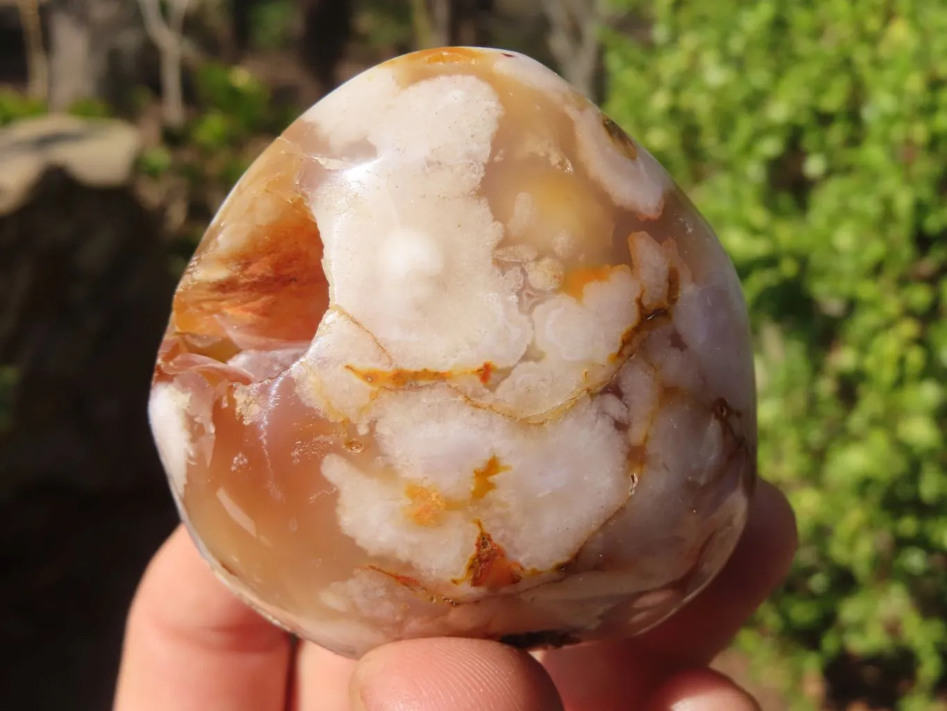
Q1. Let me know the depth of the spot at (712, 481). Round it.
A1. Roughly 6 inches.

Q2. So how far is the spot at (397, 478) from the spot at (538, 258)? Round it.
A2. Roughly 1 inch.

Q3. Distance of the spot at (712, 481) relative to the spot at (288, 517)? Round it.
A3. Roughly 2 inches.

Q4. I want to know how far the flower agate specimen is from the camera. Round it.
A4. Roughly 6 inches.

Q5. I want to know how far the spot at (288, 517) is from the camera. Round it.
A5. Roughly 6 inches.

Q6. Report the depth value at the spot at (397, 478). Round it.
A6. Roughly 6 inches.

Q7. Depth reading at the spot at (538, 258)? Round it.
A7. Roughly 6 inches.

